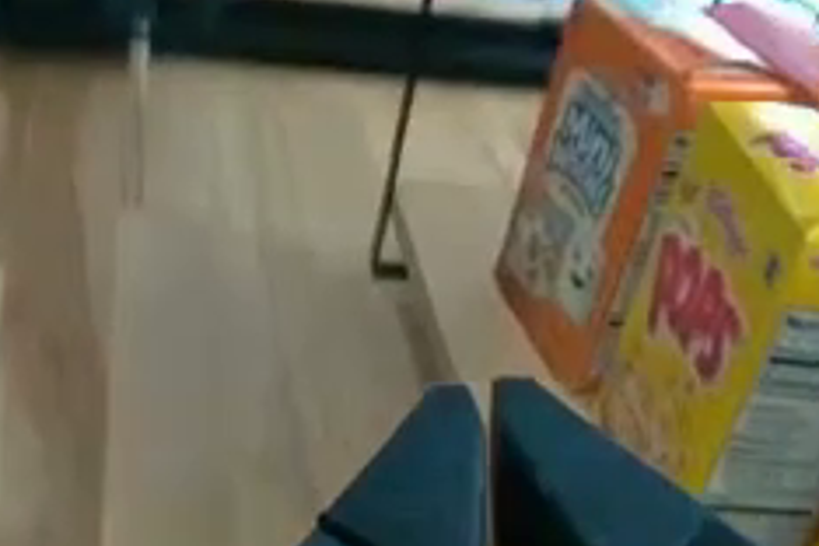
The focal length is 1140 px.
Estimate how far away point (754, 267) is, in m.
0.285
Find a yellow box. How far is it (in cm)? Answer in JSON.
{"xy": [799, 260], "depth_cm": 26.7}
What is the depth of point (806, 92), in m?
0.349
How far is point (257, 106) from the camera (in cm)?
64.5
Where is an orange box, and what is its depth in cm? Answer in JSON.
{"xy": [652, 57], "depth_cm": 34.5}
